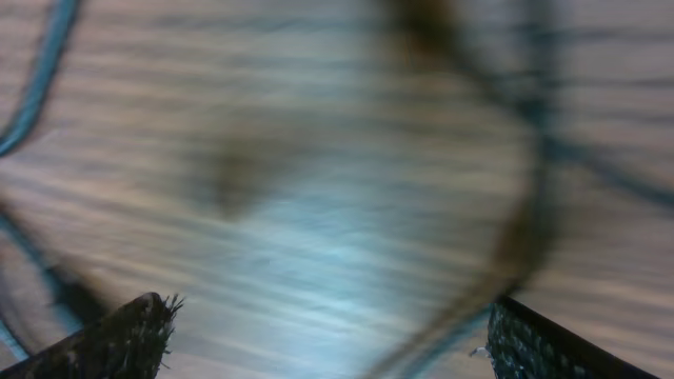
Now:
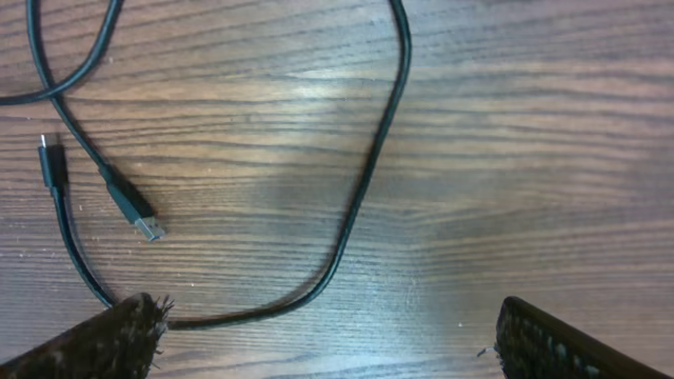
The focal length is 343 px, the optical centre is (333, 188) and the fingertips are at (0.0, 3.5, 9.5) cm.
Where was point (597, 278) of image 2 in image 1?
out of view
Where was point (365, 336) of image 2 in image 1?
out of view
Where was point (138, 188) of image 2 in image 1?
[93, 294]
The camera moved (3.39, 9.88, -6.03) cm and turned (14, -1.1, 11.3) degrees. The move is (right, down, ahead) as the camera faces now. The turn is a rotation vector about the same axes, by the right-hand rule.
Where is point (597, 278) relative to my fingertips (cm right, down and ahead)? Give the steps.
Same point in image 1: out of view, so can't triangulate
Depth: about 18.1 cm
Right of the camera: about 14.1 cm
Down from the camera: about 4.8 cm
Offset = (right, down, depth) - fingertips = (14.1, 4.8, 18.1) - (0.0, 3.5, 9.5) = (14.1, 1.3, 8.6) cm
Between the fingers? no
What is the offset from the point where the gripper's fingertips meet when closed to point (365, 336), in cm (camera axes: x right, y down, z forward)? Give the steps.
Same point in image 1: out of view, so can't triangulate
Depth: about 20.1 cm
Right of the camera = (x - centre x) * depth / focal length = (365 - 333) * 20.1 / 343 = 1.9 cm
Down from the camera = (y - centre y) * depth / focal length = (336 - 188) * 20.1 / 343 = 8.7 cm
Offset = (right, down, depth) - fingertips = (1.9, 8.7, 20.1) - (0.0, 3.5, 9.5) = (1.9, 5.2, 10.6) cm
Between the fingers? no
